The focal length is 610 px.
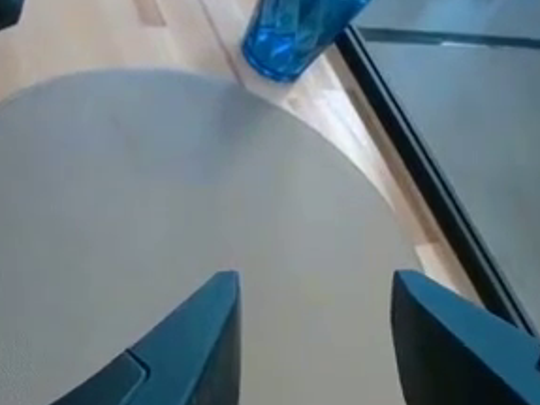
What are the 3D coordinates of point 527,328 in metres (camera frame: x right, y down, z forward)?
(0.212, 0.104, 0.501)

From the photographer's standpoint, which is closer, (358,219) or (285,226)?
(285,226)

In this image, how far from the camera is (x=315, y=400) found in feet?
1.306

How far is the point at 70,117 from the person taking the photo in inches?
17.10

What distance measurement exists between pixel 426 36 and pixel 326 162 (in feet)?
6.895

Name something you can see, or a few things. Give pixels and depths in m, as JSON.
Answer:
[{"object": "round mat", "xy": [106, 223], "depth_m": 0.401}]

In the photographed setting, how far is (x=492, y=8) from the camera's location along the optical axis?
284.7cm

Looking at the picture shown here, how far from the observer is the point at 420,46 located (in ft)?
7.831

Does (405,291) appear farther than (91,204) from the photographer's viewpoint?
No

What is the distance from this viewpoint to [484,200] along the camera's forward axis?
2022mm

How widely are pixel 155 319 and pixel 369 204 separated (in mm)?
222

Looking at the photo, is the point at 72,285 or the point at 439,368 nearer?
the point at 439,368

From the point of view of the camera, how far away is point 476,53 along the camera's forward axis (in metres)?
2.545

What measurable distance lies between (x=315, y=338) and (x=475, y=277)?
7.06 inches

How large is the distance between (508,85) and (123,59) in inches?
92.06

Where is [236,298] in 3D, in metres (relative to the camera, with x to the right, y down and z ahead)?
(-0.005, 0.015, 0.095)

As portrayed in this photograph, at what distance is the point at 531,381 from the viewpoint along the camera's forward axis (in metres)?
0.067

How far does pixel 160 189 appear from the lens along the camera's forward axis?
1.429 feet
